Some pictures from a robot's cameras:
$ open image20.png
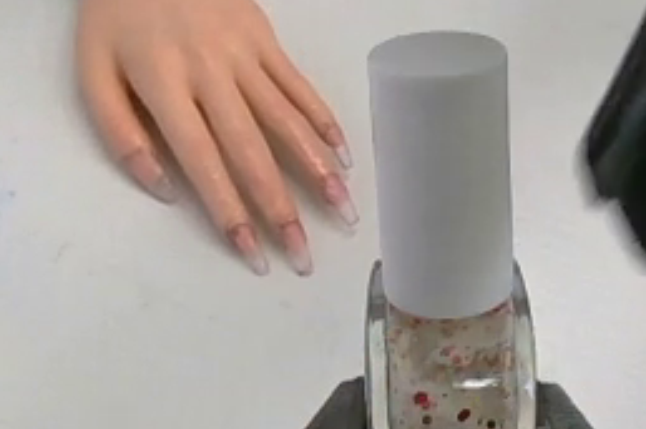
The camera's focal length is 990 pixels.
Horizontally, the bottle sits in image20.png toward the right.
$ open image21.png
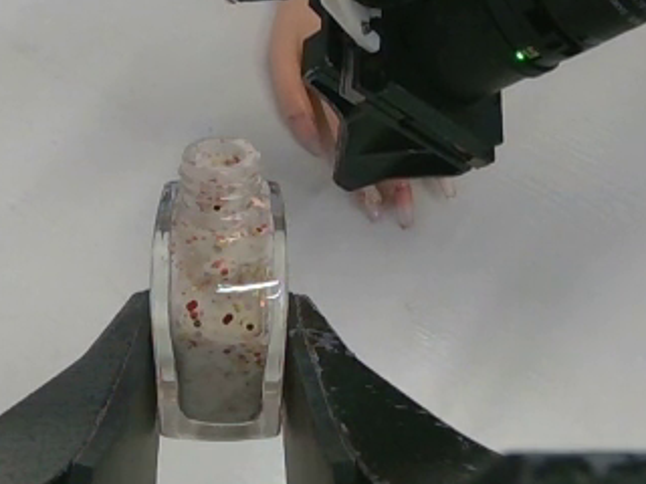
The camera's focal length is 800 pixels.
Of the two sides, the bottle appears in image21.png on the left.
